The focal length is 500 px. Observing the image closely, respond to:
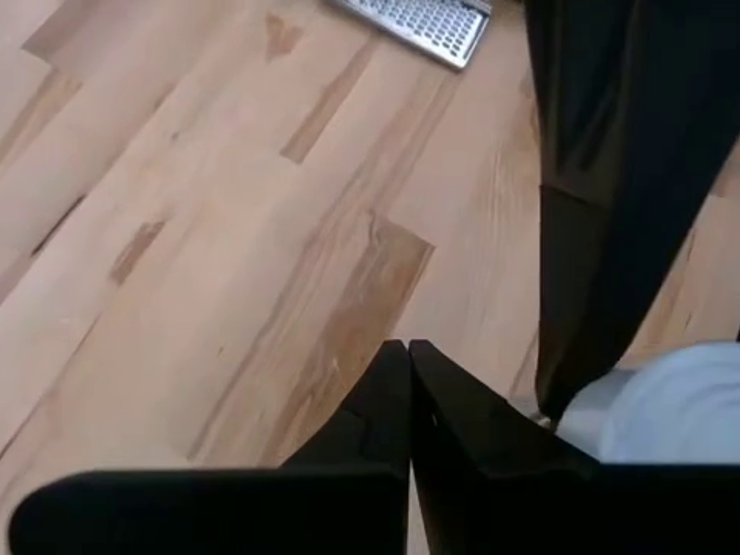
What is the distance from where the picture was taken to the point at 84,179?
267mm

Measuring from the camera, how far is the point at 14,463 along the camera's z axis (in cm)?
22.4

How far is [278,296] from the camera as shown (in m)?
0.265

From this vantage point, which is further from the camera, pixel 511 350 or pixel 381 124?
pixel 381 124

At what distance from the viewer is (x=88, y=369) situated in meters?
0.241

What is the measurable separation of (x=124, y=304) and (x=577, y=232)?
24.0cm

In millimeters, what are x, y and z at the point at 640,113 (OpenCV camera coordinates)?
(29, -17, 54)

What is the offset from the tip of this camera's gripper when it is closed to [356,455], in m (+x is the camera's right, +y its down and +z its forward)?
(-0.010, 0.002, -0.049)

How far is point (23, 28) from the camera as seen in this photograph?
0.942 ft

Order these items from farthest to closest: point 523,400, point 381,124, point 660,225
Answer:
point 381,124 → point 523,400 → point 660,225

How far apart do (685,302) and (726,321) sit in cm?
2.7

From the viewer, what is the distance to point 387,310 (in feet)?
0.890

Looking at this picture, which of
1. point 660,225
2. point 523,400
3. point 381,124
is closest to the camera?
point 660,225

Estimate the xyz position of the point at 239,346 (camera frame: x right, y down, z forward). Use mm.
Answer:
(-66, 35, 254)

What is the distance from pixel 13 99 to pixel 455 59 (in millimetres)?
261

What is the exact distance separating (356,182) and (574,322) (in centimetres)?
23.3

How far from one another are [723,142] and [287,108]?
27.3 cm

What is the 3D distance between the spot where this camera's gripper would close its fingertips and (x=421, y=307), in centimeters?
16.6

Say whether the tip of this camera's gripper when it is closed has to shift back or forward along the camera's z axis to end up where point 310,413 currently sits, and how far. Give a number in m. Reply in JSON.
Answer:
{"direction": "forward", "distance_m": 0.141}

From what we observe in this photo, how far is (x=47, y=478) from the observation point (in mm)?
225

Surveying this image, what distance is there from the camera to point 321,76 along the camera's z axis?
0.307 metres

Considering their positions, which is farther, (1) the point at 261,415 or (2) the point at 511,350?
(2) the point at 511,350

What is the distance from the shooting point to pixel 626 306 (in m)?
0.064

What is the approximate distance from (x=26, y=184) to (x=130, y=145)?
0.056 meters

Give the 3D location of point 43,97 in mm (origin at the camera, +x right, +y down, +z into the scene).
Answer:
(-183, -101, 277)

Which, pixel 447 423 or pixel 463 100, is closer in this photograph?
pixel 447 423

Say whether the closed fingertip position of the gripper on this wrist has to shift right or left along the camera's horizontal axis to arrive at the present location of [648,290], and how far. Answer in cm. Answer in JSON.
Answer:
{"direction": "right", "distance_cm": 2.6}
